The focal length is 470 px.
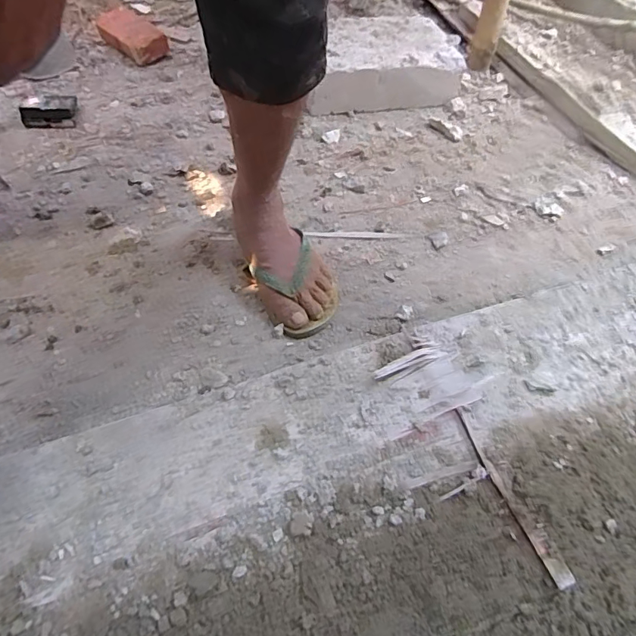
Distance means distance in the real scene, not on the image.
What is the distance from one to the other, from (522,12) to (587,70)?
249 millimetres

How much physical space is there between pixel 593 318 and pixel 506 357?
15.7 centimetres

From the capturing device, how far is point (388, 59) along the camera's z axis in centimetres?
94.4

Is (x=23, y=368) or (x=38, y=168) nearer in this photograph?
(x=23, y=368)

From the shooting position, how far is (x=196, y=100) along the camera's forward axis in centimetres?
95.2

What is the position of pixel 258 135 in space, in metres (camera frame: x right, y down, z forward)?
(-0.070, -0.214, 0.555)

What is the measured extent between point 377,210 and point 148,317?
42.5cm

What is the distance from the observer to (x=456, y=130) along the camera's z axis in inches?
38.63

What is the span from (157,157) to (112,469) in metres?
0.573

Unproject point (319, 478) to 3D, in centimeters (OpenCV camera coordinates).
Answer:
(0.2, 16.5, 48.6)

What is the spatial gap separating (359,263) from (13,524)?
54.3 centimetres

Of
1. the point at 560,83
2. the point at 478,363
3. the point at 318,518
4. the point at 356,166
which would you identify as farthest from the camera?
the point at 560,83

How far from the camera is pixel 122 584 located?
42.4cm

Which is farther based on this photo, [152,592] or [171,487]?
[171,487]

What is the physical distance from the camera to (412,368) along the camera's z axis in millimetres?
566

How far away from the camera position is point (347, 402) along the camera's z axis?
539mm

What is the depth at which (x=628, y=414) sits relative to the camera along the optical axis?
1.797ft

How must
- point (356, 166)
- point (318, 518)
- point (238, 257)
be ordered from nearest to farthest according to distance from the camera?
point (318, 518) → point (238, 257) → point (356, 166)

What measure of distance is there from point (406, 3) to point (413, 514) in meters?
1.364

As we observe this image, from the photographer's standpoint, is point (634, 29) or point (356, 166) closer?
point (356, 166)

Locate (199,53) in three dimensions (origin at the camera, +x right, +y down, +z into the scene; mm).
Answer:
(-267, -596, 1061)

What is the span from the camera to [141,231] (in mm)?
747

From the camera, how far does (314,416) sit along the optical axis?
1.734 ft
